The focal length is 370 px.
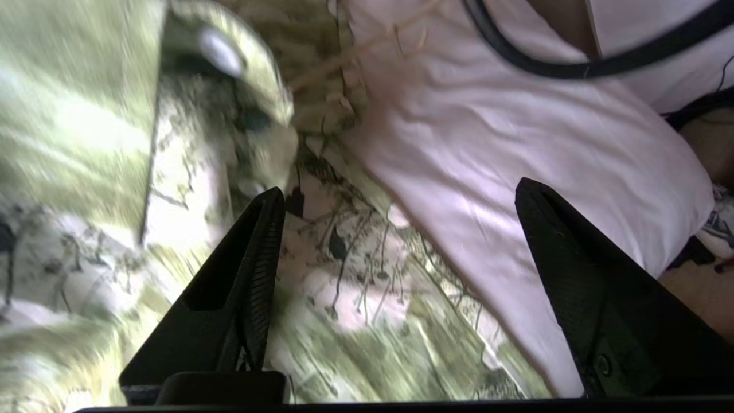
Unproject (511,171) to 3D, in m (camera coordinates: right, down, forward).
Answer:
(0.125, -0.034, 0.318)

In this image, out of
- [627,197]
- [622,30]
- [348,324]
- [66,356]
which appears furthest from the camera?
[622,30]

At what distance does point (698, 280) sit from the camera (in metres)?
0.900

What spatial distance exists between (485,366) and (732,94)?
2.879 feet

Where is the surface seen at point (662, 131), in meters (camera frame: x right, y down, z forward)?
(0.301, -0.081, 0.373)

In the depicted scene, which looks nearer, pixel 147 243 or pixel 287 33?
pixel 147 243

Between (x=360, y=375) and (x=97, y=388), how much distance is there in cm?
15.3

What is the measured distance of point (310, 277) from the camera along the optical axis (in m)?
0.260

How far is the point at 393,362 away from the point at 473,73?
25.8cm

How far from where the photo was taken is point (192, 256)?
0.560ft

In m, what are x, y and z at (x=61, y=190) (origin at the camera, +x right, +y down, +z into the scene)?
(-0.118, -0.008, 0.144)

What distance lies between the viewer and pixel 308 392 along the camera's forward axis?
0.800ft

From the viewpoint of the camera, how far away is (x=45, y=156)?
136 mm

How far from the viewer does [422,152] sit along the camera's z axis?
1.019 ft

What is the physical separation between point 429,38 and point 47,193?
1.023 feet

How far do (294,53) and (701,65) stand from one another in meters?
0.838

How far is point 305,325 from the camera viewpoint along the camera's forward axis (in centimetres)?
25.2

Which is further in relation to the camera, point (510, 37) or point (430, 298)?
point (510, 37)

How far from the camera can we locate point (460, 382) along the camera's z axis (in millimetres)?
261

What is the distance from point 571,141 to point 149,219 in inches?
13.30

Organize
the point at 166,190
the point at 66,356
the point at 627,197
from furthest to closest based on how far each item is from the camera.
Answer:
1. the point at 627,197
2. the point at 66,356
3. the point at 166,190

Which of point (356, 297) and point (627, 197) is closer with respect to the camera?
point (356, 297)

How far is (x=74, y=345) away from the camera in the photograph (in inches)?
7.83
